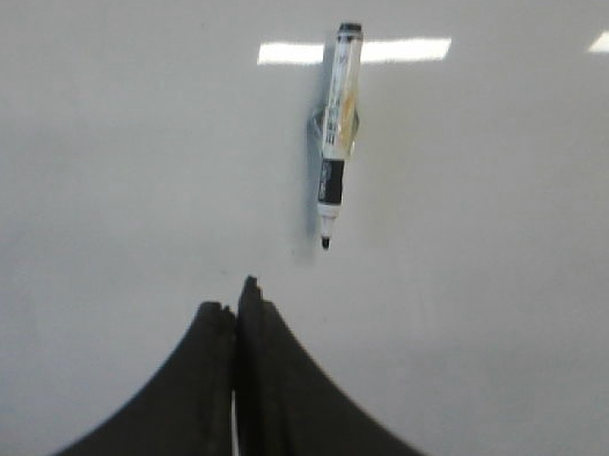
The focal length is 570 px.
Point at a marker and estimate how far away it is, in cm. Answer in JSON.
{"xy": [337, 140], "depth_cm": 33.8}
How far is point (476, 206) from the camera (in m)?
0.376
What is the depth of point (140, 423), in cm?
7.3
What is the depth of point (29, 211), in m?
0.366
